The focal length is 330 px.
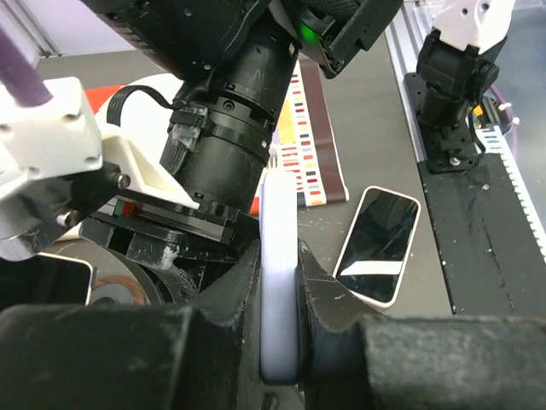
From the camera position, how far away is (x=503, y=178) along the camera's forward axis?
0.444 m

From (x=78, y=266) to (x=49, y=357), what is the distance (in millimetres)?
375

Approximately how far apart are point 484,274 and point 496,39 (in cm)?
26.2

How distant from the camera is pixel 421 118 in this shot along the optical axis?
0.492 metres

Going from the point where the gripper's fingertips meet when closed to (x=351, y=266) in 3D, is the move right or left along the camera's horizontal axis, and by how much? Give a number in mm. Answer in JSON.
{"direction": "right", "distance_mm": 89}

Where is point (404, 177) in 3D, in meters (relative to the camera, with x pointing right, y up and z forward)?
(0.178, 0.040, 0.465)

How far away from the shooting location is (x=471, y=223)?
41.9cm

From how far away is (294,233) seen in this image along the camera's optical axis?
0.110m

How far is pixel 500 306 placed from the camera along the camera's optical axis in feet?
1.206

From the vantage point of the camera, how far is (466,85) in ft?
1.291

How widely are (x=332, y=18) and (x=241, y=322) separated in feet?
0.522

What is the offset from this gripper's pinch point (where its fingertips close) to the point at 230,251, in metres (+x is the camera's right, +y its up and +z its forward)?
(-0.025, -0.005, 0.026)

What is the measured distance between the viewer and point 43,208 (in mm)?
92

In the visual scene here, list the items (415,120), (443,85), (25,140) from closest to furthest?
(25,140)
(443,85)
(415,120)

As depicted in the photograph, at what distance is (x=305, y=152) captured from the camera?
0.499 meters

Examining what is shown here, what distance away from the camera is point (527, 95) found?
0.513m

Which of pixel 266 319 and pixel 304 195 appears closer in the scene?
pixel 266 319

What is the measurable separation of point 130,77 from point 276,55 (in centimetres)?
55.6

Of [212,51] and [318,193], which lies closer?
[212,51]

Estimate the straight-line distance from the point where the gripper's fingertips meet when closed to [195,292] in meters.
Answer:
0.050

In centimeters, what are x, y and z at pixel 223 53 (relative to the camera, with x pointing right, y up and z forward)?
(-2.4, 6.8, 14.8)

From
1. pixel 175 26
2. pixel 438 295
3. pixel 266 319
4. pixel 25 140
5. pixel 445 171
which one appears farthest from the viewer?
pixel 445 171

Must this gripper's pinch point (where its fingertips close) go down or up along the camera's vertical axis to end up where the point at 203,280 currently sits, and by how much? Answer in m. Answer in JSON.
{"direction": "down", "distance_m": 0.019}

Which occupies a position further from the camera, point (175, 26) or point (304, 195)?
point (304, 195)

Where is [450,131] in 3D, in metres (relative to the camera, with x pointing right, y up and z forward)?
(0.250, 0.107, 0.477)
